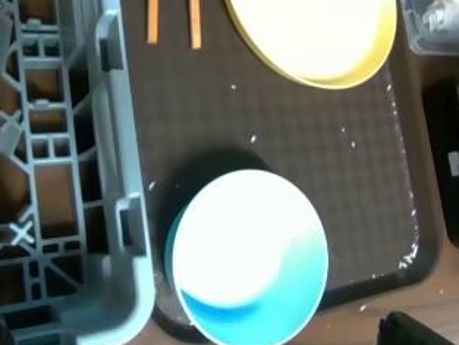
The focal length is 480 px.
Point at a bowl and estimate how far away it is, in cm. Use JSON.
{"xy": [248, 242], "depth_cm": 36.3}
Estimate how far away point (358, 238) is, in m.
0.415
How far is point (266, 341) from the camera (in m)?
0.316
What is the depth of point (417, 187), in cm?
45.1
